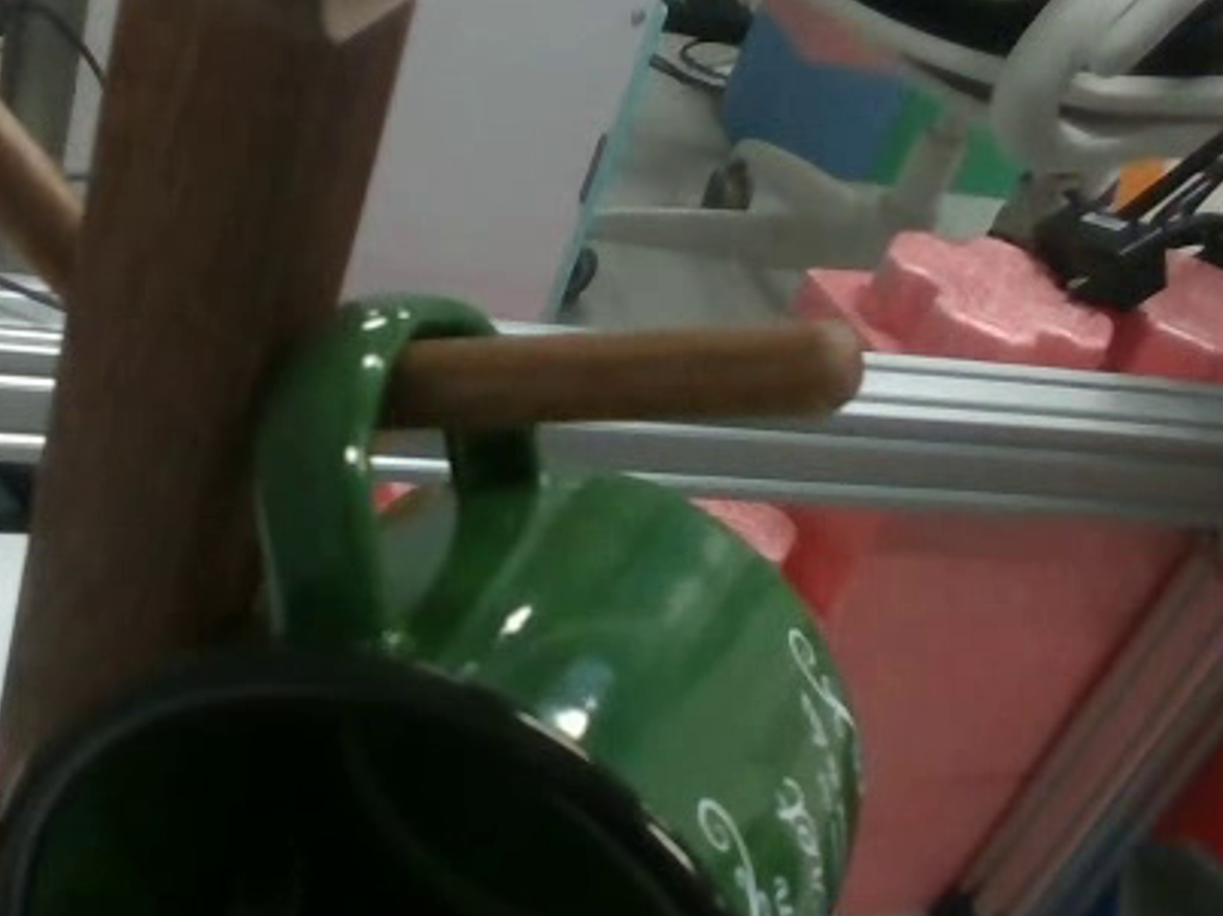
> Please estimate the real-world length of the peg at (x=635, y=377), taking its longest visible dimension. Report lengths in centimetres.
I'd say 4.9 centimetres.
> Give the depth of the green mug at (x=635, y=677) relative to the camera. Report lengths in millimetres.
Somewhere near 189 millimetres.
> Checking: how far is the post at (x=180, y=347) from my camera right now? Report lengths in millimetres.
The post at (x=180, y=347) sits about 195 millimetres away.
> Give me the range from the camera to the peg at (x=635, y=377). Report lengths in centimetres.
I'd say 17.9 centimetres.
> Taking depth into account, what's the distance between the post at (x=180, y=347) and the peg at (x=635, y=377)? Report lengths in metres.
That's roughly 0.049 metres.
